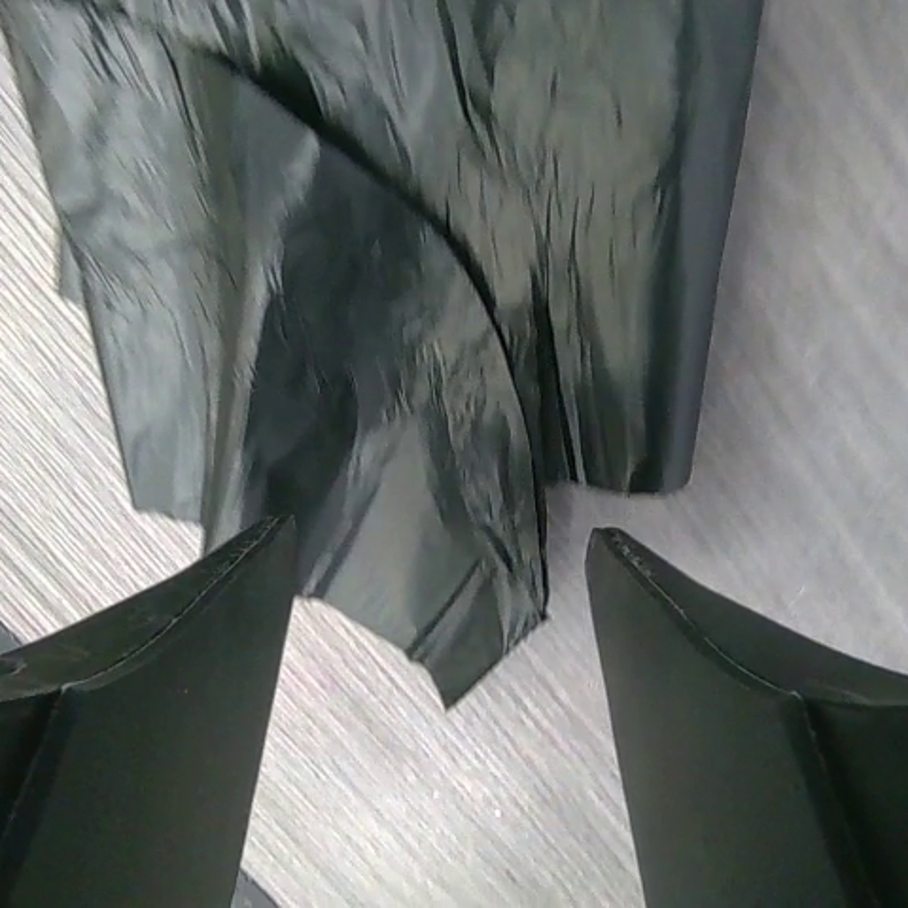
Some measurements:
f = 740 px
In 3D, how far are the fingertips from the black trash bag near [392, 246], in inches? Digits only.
2.3

